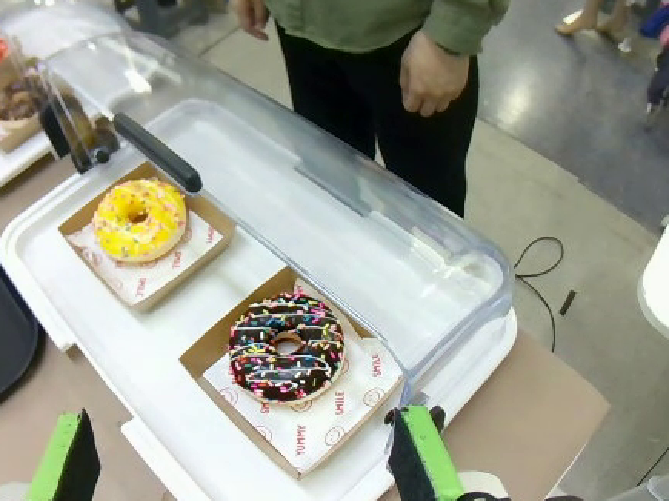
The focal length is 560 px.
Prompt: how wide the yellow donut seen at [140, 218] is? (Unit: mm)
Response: 93 millimeters

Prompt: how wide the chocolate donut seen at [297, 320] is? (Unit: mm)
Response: 88 millimeters

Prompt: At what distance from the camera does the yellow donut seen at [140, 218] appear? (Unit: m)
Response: 0.532 meters

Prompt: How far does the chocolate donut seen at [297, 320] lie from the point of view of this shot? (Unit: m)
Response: 0.431 meters

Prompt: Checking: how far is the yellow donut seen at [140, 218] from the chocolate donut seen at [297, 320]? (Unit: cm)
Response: 20.0 centimeters

